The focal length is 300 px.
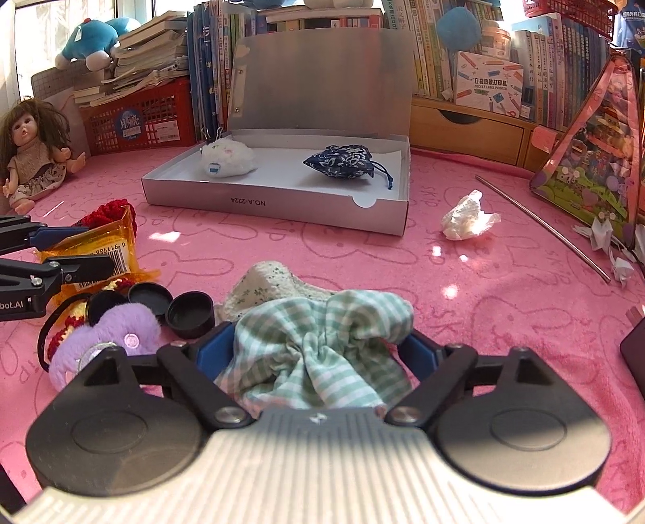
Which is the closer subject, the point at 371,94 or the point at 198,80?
the point at 371,94

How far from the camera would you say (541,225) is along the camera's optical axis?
0.283 meters

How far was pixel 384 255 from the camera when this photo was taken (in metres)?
0.240

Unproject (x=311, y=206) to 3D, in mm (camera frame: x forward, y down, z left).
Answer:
(263, -44, 7)

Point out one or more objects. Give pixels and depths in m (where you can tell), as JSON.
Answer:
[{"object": "blue patterned pouch", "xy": [341, 161], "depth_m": 0.324}, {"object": "open grey box", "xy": [278, 204], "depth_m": 0.271}, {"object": "doll", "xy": [32, 153]}, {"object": "orange plastic packet", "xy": [101, 250], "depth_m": 0.183}, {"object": "metal rod", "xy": [540, 222], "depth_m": 0.282}, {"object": "white fluffy toy", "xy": [228, 157], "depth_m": 0.350}]

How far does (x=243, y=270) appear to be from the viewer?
22.5 cm

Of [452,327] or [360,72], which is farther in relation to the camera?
[360,72]

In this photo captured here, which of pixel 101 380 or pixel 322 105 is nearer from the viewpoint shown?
pixel 101 380

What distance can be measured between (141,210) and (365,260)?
0.888ft

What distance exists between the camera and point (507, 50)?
33.4cm

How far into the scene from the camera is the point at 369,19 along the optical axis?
14.69 inches

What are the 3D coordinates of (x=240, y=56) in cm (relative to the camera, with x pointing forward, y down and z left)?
(44.0, -36.0, 14.1)

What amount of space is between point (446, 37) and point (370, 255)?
41.2cm

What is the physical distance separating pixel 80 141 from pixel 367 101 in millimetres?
720

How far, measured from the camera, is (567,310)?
0.583 feet

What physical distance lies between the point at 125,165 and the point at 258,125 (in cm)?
27.7

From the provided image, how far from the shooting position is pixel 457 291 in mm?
205

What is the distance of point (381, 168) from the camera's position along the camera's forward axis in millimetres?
379
